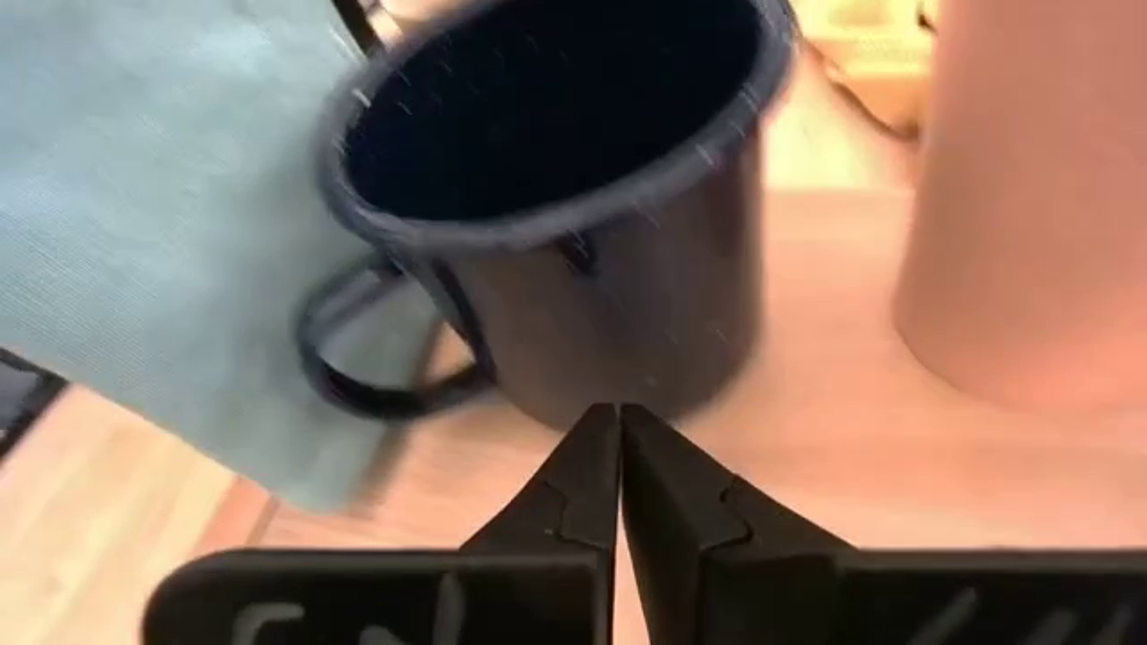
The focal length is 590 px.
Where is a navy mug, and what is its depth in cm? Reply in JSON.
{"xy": [540, 142], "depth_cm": 19.2}
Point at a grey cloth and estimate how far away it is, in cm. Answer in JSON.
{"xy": [172, 239], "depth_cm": 13.3}
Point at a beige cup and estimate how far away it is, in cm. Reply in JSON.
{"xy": [1022, 296], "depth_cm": 11.6}
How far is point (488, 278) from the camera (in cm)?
10.8
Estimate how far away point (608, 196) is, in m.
0.098
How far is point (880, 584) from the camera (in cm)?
3.7
